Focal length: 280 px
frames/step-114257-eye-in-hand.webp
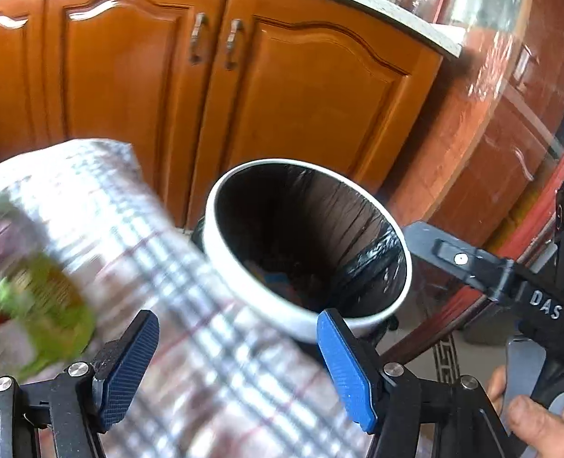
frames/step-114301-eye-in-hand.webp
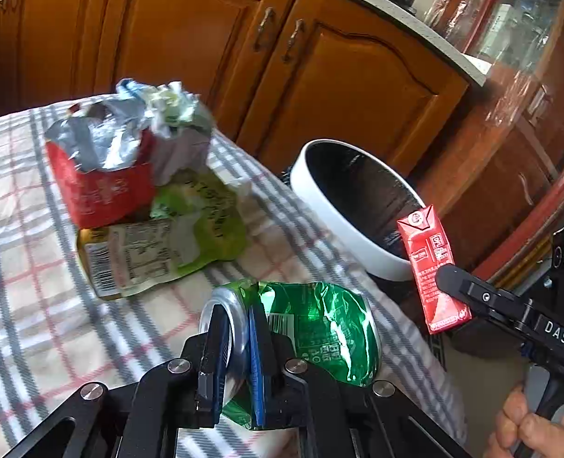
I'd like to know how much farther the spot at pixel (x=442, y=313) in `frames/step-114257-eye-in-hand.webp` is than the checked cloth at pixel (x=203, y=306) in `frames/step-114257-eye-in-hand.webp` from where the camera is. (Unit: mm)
224 mm
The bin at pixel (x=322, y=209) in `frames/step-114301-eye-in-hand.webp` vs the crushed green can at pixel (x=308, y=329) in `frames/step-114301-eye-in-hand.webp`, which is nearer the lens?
The crushed green can
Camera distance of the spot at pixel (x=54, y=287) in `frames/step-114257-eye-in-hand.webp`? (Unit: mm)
128 mm
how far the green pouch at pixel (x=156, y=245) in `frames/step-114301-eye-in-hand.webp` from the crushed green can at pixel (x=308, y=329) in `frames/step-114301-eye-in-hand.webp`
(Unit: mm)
102 mm
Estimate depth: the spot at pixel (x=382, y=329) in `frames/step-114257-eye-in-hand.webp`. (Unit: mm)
235 mm
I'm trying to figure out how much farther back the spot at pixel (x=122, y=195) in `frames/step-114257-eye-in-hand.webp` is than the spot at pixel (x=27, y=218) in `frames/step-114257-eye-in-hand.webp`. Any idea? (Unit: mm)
112 mm
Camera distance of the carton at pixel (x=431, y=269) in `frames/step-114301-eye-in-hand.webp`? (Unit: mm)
172 mm
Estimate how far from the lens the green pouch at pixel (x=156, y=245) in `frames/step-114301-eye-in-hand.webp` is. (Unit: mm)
160 mm
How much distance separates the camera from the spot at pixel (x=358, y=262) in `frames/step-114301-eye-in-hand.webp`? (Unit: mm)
250 mm
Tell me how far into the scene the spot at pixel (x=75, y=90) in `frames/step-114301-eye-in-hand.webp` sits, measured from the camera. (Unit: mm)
600 mm
